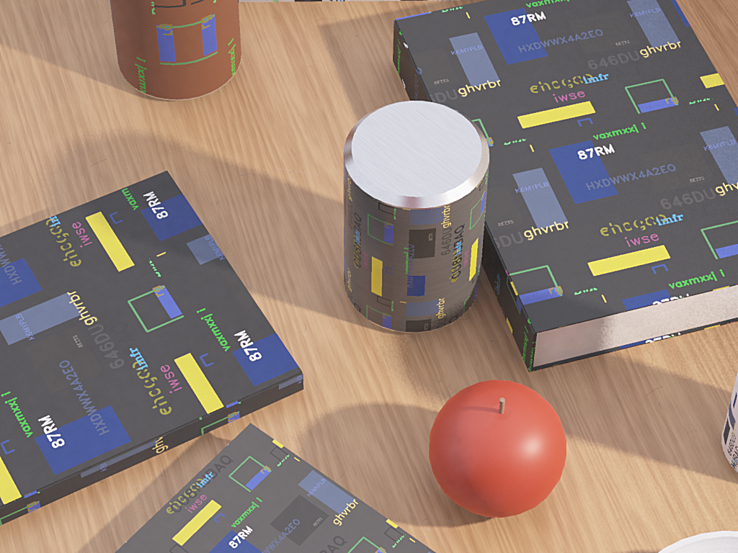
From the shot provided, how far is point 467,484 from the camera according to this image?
0.957 metres

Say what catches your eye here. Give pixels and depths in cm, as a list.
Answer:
- can (414, 215): 98.7 cm

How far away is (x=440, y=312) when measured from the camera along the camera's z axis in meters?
1.053

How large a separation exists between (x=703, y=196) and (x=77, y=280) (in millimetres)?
343

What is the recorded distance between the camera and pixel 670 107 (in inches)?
44.34

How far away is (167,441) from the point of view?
1.012m

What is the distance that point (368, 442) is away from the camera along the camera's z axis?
3.353 ft

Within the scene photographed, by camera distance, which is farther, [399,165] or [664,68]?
[664,68]

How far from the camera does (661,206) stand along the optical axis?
3.541 ft

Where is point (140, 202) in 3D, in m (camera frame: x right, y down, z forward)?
(-0.127, -0.041, 1.104)

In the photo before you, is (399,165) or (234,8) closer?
(399,165)

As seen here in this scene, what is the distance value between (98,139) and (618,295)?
323mm

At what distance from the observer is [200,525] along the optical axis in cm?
97.1

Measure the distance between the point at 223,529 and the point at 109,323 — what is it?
14.4 centimetres

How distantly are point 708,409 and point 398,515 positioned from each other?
0.575 feet

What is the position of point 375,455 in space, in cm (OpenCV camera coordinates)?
(0.4, 9.2, 101.7)

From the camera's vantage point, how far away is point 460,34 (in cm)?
116.2

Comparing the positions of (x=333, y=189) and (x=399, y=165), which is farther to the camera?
(x=333, y=189)
